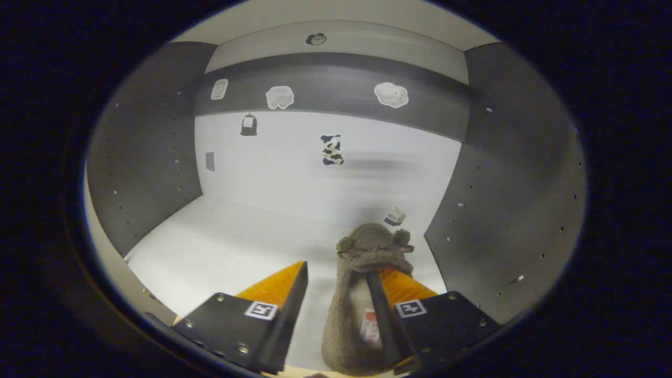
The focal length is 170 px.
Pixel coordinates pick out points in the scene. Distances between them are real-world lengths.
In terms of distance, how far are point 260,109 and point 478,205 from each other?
1.129ft

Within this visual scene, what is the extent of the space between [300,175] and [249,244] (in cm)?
14.9

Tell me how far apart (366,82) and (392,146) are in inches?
4.43

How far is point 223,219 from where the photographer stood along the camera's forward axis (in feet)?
0.864

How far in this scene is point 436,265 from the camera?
0.219m

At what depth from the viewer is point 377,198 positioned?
0.268 meters

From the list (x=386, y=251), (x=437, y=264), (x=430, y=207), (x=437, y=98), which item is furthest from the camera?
(x=430, y=207)

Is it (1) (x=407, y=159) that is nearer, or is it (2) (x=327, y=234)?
(1) (x=407, y=159)

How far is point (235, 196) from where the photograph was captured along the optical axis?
0.299 meters

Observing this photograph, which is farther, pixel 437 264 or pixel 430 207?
pixel 430 207

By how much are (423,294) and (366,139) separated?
217 mm

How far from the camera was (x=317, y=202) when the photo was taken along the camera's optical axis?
0.930 feet

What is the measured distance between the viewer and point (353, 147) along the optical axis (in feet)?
0.763

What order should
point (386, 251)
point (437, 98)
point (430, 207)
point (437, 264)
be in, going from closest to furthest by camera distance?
1. point (386, 251)
2. point (437, 98)
3. point (437, 264)
4. point (430, 207)

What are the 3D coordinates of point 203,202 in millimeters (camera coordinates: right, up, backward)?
(-301, -25, -290)

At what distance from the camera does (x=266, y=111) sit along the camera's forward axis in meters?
0.214

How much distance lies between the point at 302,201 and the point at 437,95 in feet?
0.969

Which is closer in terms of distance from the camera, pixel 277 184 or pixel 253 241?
pixel 253 241

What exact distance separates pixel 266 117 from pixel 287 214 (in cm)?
19.8

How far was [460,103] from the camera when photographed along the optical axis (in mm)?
169

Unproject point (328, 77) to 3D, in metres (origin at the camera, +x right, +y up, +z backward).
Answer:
(-0.012, 0.182, -0.182)

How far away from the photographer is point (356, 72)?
17.4cm

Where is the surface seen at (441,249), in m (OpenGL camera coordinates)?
(0.167, -0.101, -0.217)
